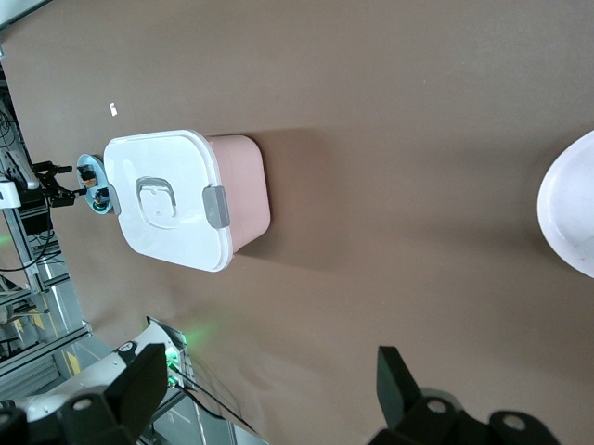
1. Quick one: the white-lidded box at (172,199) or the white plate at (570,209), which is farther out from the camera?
The white-lidded box is more distant.
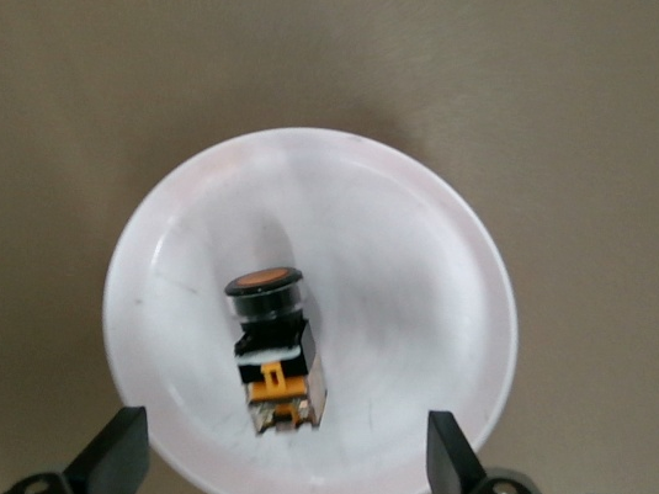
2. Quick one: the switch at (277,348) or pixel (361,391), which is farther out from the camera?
Pixel (361,391) is more distant.
